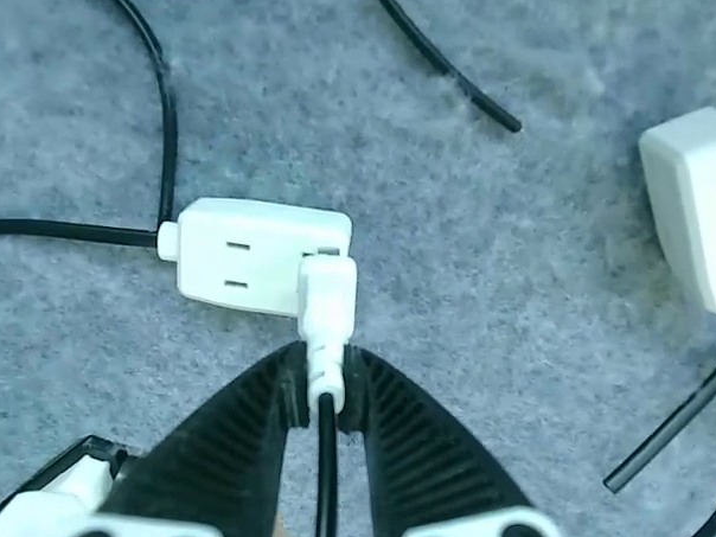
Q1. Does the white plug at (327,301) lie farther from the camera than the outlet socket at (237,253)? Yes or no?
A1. no

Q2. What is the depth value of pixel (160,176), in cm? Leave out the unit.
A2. 16.5

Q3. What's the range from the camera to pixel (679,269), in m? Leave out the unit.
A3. 0.151

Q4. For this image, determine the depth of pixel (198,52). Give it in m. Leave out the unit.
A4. 0.151

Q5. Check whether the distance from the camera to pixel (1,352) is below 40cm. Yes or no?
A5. yes

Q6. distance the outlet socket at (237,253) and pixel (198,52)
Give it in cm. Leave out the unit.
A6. 5.7

